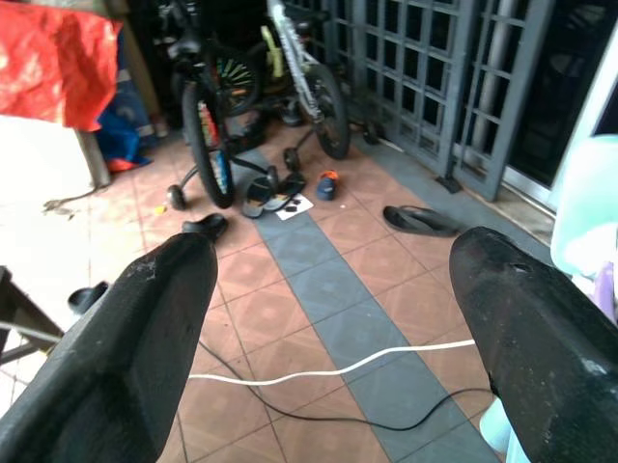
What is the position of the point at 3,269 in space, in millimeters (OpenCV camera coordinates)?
(-542, 68, 684)

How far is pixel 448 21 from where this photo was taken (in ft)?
3.78

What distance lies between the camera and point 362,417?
0.87 m

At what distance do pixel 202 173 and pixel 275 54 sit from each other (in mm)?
855

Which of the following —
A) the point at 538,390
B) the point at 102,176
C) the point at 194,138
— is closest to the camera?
the point at 538,390

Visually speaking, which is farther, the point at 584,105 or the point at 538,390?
the point at 584,105

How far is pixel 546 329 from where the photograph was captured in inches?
2.55

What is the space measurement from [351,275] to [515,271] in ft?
3.55

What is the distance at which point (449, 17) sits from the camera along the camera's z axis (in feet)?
3.75

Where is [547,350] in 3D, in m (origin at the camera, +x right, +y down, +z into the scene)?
(0.039, 0.020, 0.064)

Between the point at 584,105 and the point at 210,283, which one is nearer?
the point at 210,283

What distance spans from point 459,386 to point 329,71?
3.512 ft

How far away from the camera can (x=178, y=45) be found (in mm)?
1275

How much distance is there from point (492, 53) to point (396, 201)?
0.52 m

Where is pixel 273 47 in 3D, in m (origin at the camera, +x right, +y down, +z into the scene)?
(-0.174, -0.815, 1.742)

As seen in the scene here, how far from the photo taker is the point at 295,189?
4.650 ft

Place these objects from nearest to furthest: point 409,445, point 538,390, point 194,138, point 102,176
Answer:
1. point 538,390
2. point 409,445
3. point 194,138
4. point 102,176

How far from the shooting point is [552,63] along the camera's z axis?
1066 mm

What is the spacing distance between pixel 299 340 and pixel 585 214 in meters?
0.72

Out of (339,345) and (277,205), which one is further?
(277,205)

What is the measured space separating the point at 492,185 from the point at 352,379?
74.5 centimetres

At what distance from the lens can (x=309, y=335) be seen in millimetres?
1021

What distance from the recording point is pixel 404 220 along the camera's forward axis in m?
1.23
